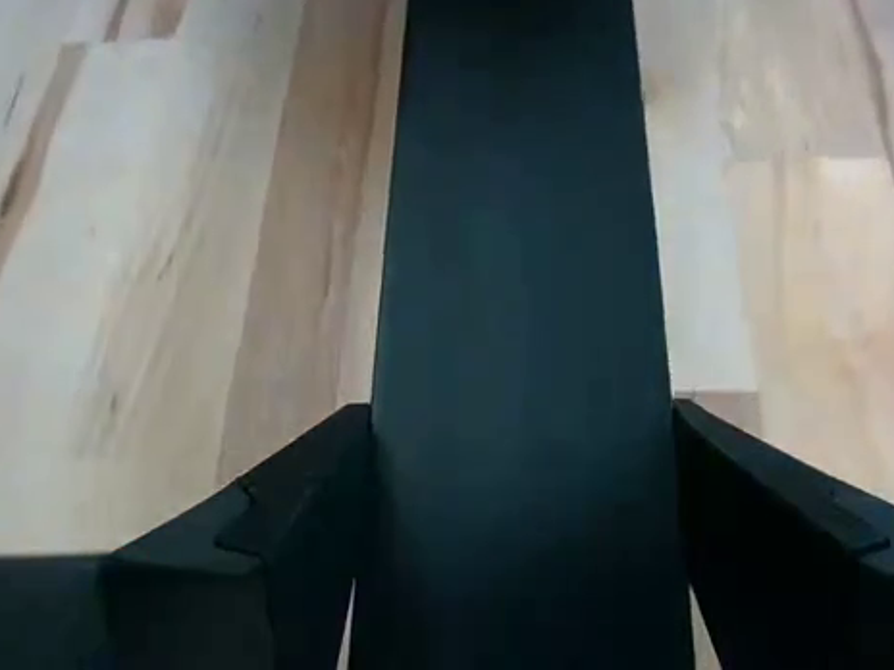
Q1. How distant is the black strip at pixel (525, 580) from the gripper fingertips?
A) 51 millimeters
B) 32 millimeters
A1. B

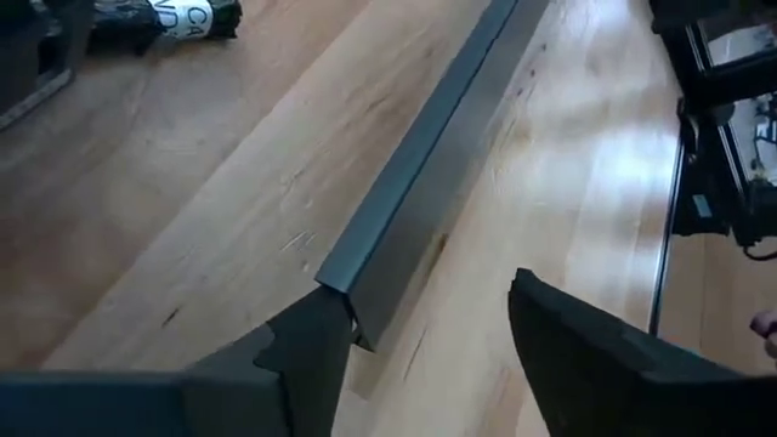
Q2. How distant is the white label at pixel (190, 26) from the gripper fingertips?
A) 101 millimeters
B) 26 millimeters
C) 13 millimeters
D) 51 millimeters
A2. A

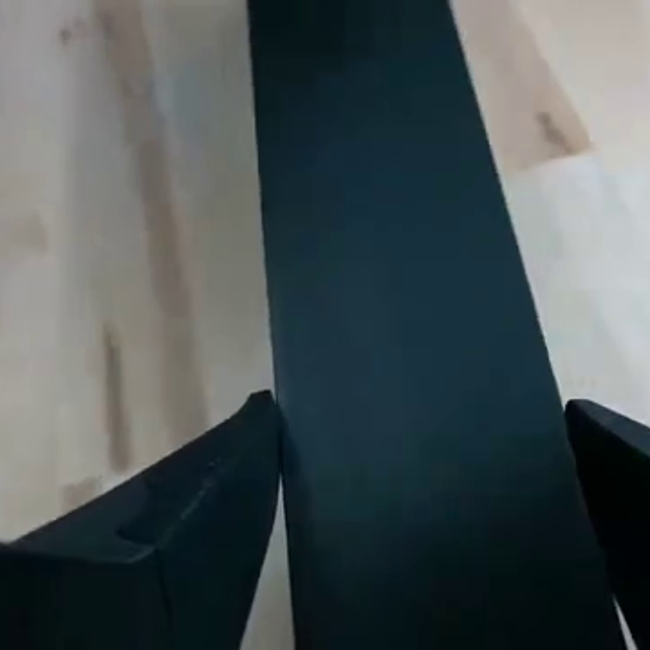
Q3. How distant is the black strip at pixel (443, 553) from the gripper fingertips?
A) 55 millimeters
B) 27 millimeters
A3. B

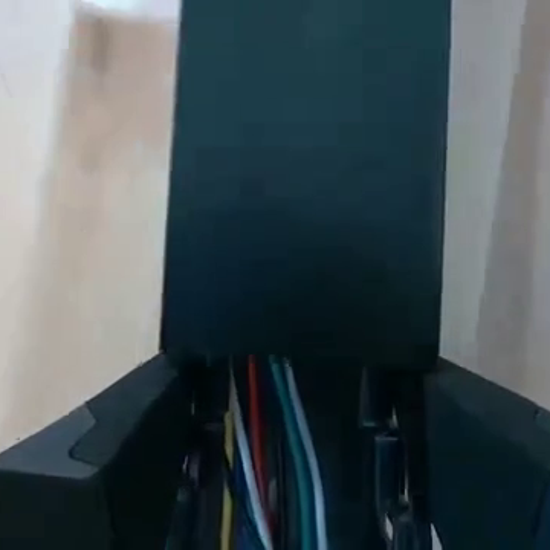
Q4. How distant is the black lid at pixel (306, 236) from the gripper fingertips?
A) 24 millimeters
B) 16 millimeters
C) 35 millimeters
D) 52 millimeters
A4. C

